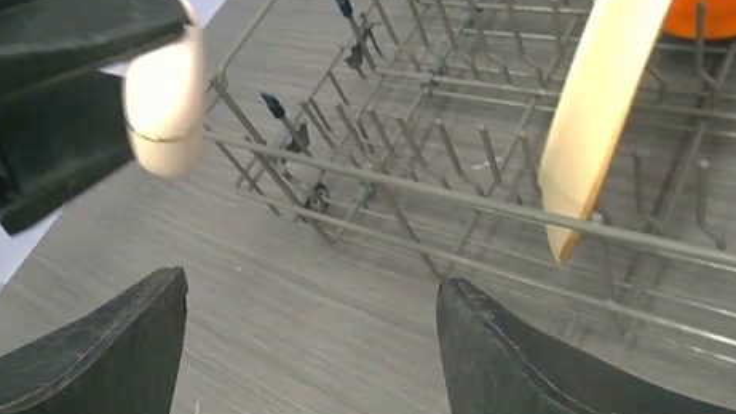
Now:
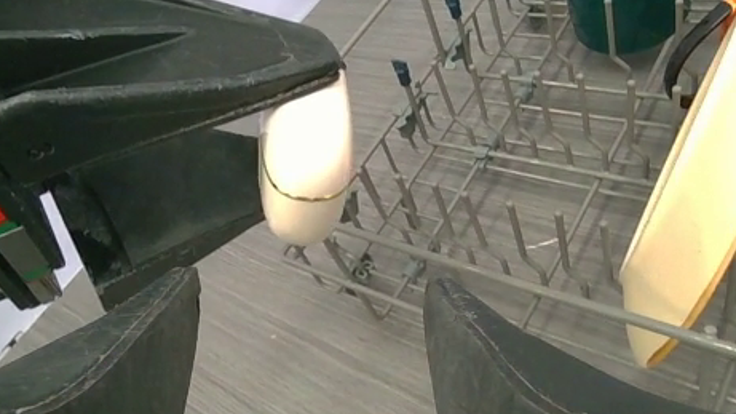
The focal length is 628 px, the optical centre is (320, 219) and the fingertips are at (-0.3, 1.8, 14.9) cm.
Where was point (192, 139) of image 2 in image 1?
[81, 83]
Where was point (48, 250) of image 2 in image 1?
out of view
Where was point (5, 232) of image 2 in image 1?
out of view
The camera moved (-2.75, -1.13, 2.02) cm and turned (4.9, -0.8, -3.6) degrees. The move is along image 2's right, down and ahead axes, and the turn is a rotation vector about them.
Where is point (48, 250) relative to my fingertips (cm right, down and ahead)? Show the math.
In image 1: out of view, so can't triangulate
Depth ≈ 15.0 cm
Right of the camera = (x − centre x) × depth / focal length = (48 − 320) × 15.0 / 628 = -6.5 cm
Down from the camera = (y − centre y) × depth / focal length = (250 − 219) × 15.0 / 628 = 0.7 cm
Offset = (right, down, depth) − fingertips = (-6.5, 0.7, 15.0) − (-0.3, 1.8, 14.9) = (-6.2, -1.1, 0.1) cm
Between the fingers? no
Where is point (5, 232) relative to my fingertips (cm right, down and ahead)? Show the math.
In image 1: out of view, so can't triangulate
Depth ≈ 13.7 cm
Right of the camera = (x − centre x) × depth / focal length = (5 − 320) × 13.7 / 628 = -6.9 cm
Down from the camera = (y − centre y) × depth / focal length = (232 − 219) × 13.7 / 628 = 0.3 cm
Offset = (right, down, depth) − fingertips = (-6.9, 0.3, 13.7) − (-0.3, 1.8, 14.9) = (-6.6, -1.5, -1.2) cm
Between the fingers? no
